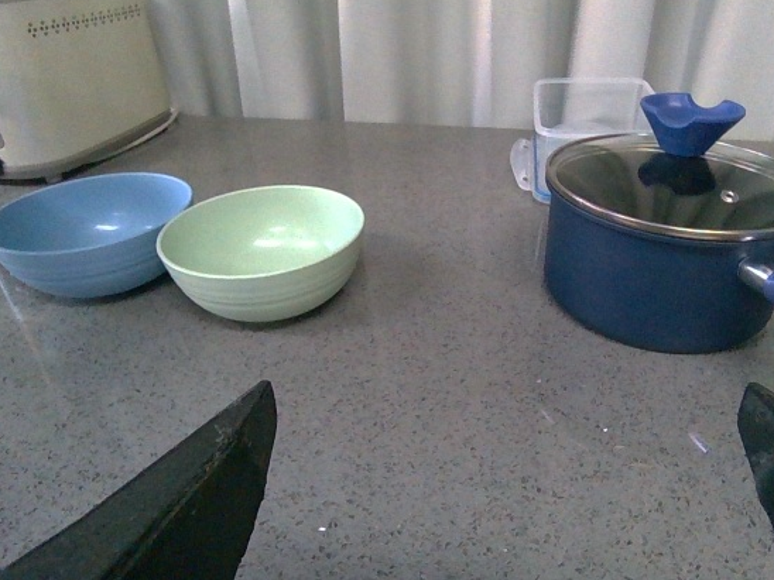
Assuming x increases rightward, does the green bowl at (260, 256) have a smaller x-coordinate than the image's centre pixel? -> yes
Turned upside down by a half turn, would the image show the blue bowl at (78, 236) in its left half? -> no
